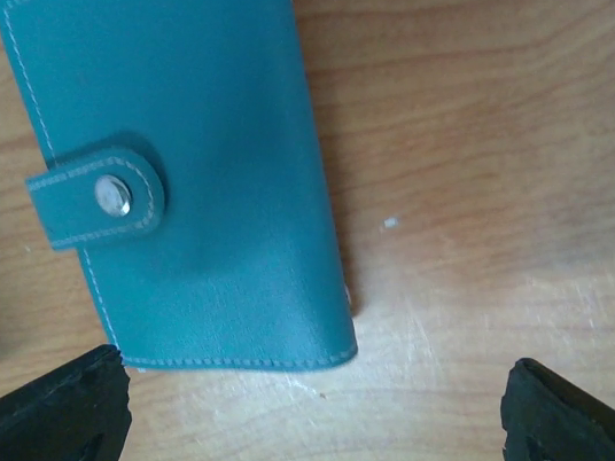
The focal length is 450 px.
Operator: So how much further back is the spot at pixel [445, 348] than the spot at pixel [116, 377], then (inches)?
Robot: 1.3 in
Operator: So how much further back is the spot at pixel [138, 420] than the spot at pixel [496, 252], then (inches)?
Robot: 1.7 in
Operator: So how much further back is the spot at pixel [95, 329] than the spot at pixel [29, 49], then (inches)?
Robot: 1.7 in
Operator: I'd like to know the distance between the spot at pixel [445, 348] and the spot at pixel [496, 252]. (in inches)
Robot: 1.2 in
